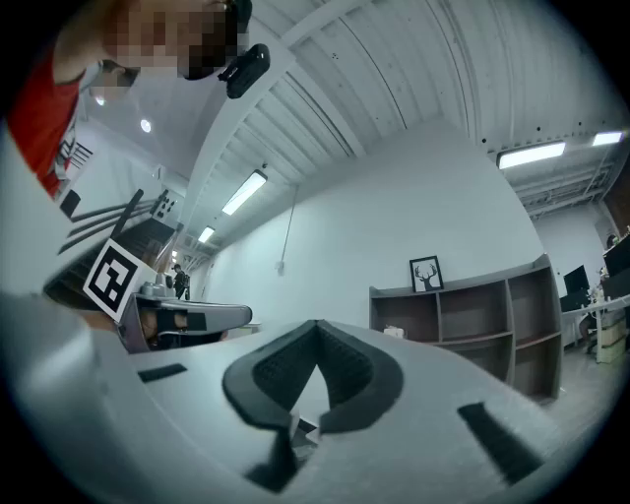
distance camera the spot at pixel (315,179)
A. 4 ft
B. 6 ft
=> B
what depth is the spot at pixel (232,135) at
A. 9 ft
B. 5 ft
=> B
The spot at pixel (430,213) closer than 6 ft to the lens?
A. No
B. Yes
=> B
